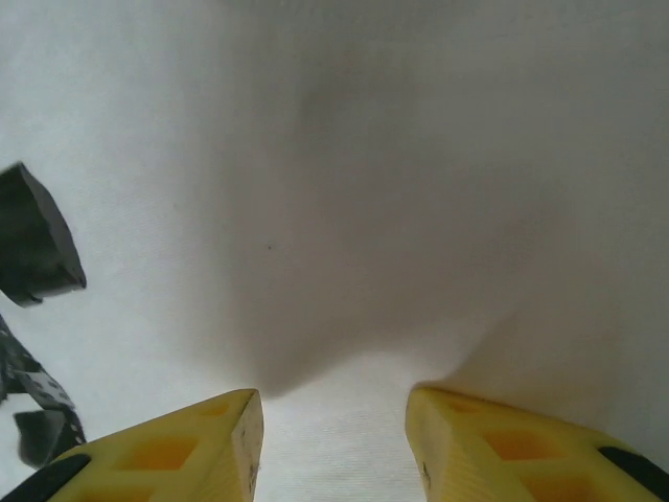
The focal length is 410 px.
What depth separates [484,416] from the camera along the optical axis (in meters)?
0.074

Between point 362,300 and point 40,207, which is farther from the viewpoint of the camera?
point 40,207

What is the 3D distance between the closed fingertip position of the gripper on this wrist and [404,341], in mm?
23

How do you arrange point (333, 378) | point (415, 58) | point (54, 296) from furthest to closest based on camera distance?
point (54, 296) → point (333, 378) → point (415, 58)

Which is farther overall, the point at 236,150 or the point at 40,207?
the point at 40,207

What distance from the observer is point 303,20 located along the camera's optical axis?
0.068 m

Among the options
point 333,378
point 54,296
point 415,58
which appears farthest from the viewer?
point 54,296

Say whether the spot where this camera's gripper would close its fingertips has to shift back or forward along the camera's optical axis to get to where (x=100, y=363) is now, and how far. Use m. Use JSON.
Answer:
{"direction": "forward", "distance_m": 0.031}

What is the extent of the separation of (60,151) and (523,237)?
10.6 centimetres

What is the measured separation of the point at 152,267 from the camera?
10.2cm

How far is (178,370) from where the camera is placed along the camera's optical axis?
113mm

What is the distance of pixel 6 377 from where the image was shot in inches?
5.80

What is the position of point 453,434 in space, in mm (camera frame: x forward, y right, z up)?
(71, 20, -32)

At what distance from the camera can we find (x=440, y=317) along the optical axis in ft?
0.261

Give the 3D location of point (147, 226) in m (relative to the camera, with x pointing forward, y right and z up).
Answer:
(0.098, -0.046, 0.006)

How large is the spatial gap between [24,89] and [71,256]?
43 millimetres

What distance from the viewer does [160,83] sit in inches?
3.24

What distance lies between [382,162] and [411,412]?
0.055 metres

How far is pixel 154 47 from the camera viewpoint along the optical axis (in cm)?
8.0

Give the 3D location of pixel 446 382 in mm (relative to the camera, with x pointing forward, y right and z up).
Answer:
(84, 23, -27)

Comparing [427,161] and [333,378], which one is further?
[333,378]

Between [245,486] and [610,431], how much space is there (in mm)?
70

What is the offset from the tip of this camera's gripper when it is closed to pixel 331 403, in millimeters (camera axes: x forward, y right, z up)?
(4, -3, -1)

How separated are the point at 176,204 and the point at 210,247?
0.012 meters

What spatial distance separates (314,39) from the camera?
0.069m

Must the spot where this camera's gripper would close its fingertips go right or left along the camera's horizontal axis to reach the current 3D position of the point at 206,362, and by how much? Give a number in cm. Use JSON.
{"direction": "left", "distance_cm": 3.6}

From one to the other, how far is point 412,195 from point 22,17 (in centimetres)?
9.3
